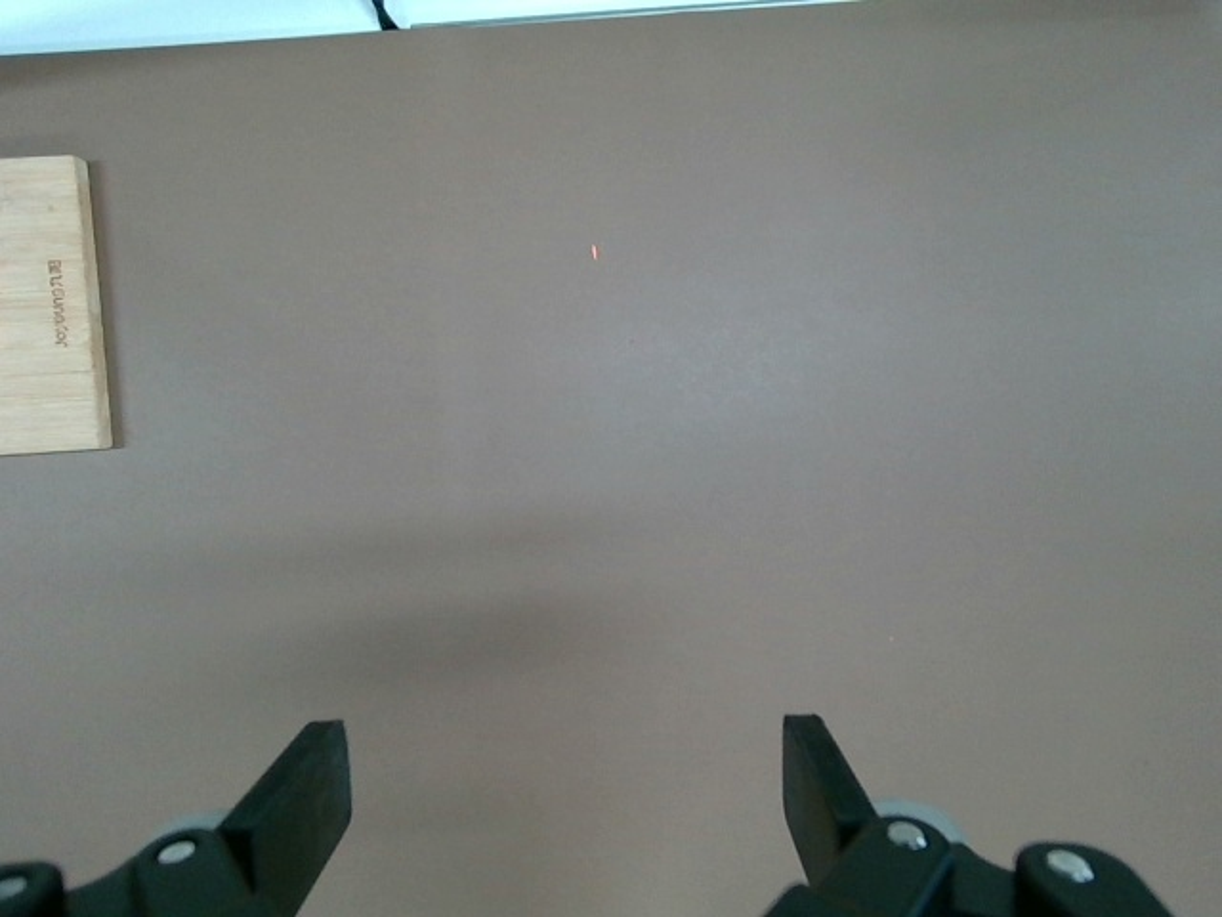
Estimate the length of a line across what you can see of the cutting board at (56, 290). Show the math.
True size ≈ 24.1 cm
Edges: (56, 157), (56, 451)
Size in the image = 451 - 157 = 294 px
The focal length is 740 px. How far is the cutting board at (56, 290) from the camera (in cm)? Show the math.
Depth = focal length × true size / size in the image = 740 × 24.1 / 294 = 60.7 cm
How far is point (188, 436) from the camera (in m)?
0.625
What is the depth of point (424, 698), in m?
0.638
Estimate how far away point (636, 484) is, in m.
0.629
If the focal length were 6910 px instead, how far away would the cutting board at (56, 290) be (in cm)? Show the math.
Depth = focal length × true size / size in the image = 6910 × 24.1 / 294 = 566.4 cm
